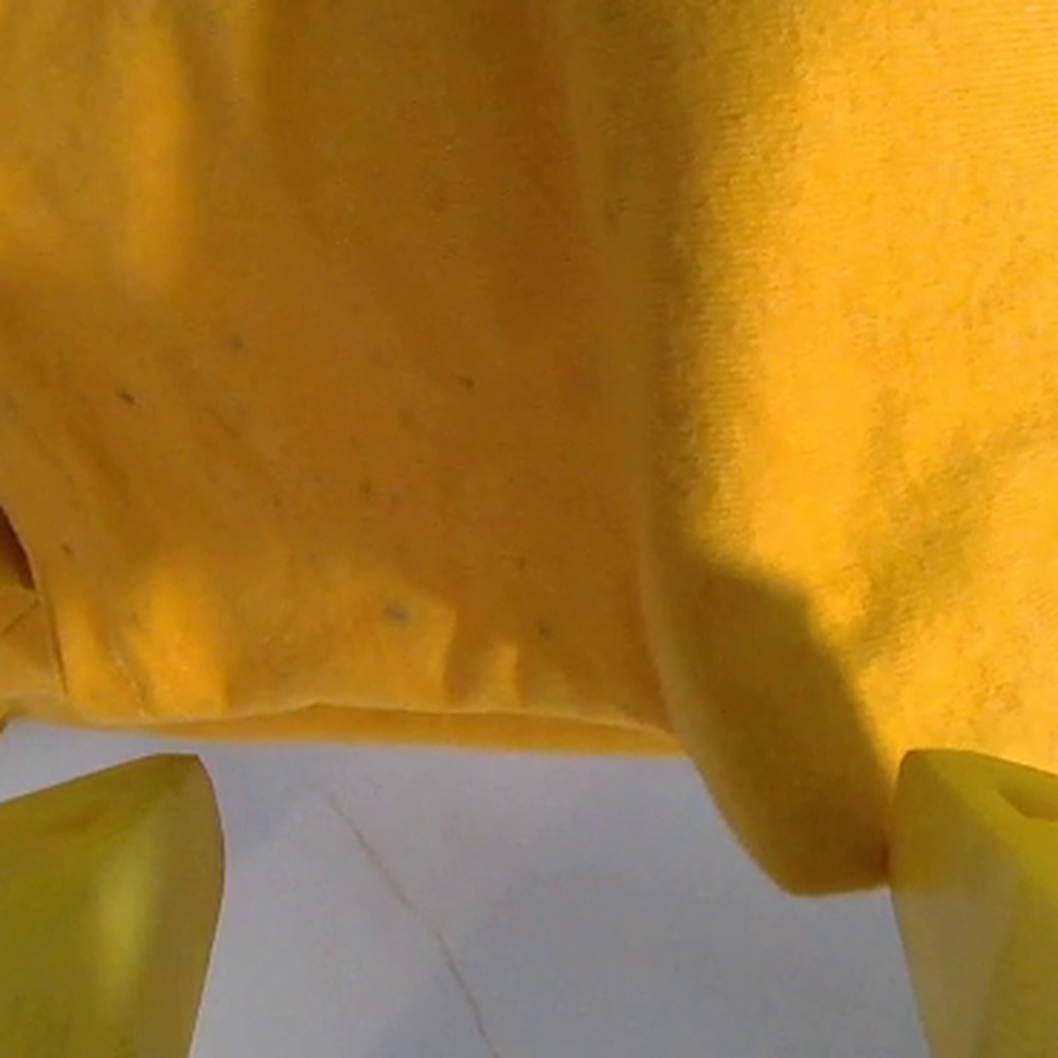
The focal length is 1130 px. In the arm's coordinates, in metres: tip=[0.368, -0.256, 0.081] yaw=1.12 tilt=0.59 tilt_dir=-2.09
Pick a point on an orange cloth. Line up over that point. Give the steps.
Orange cloth: at (412, 107)
Going straight down, the gripper lands at: (682, 666)
Offset right in the image ≈ -0.048 m
Offset up in the image ≈ 0.048 m
Image right, in the arm's axes = (cos(yaw), sin(yaw)) = (cos(1.12), sin(1.12)) = (0.436, 0.900)
Image up, in the arm's axes = (-sin(yaw), cos(yaw)) = (-0.900, 0.436)
Move = offset right * image right + offset up * image up = -0.048 * (0.436, 0.900) + 0.048 * (-0.900, 0.436) = (-0.064, -0.022) m
Goal = tip + move = (0.368, -0.256) + (-0.064, -0.022) = (0.304, -0.278) m
Length of the move = sqrt((-0.064)^2 + (-0.022)^2) = 0.068 m
Already lined up (within 0.02 m)? 0.068 >= 0.02, so no
